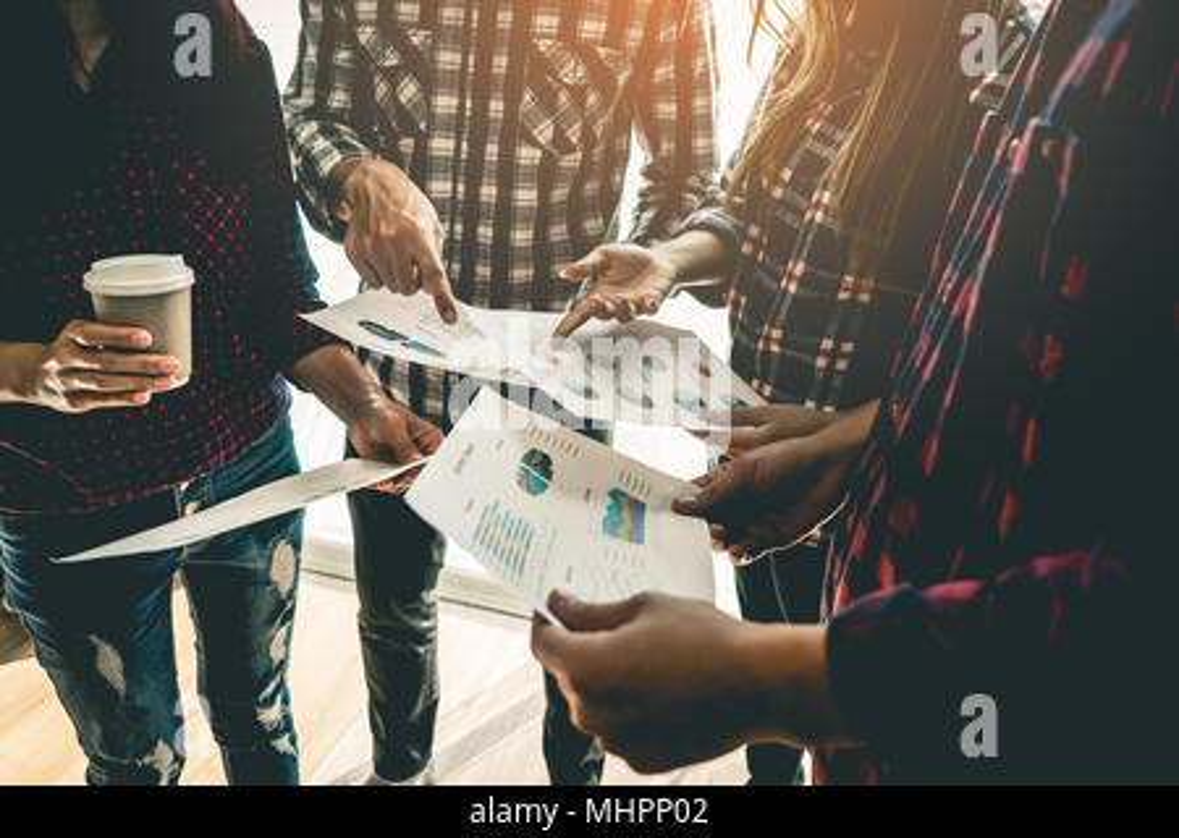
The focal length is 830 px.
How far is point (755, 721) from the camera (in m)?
0.479
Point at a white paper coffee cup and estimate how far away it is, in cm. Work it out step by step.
Pixel: (148, 302)
Opposite edges: (106, 260), (189, 378)
Apparent size = sqrt((189 - 106)**2 + (378 - 260)**2) = 144 px
True size ~ 11.9 cm
Distance from the camera = focal length * true size / apparent size = 830 * 11.9 / 144 = 68.6 cm
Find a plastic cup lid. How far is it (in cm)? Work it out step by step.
Pixel: (137, 276)
Opposite edges: (82, 281), (189, 273)
Apparent size = sqrt((189 - 82)**2 + (281 - 273)**2) = 107 px
True size ~ 8.9 cm
Distance from the camera = focal length * true size / apparent size = 830 * 8.9 / 107 = 69.0 cm
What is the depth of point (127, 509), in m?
0.814
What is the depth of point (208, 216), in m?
0.832
